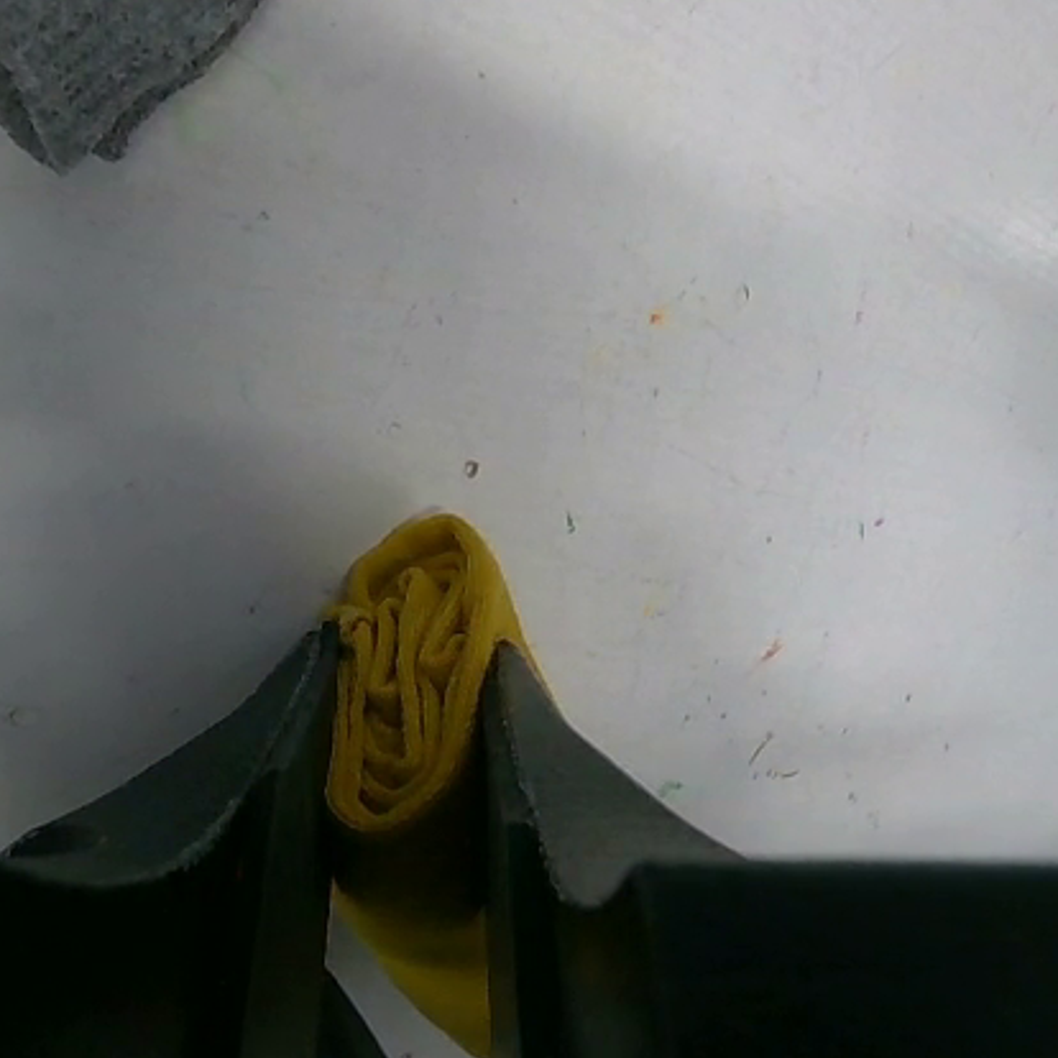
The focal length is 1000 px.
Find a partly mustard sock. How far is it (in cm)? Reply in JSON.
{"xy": [422, 617], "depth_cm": 14.8}
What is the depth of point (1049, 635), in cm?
31.6
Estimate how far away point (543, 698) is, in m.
0.114
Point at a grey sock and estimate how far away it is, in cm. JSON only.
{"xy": [70, 21], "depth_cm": 9.3}
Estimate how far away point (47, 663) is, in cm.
13.2
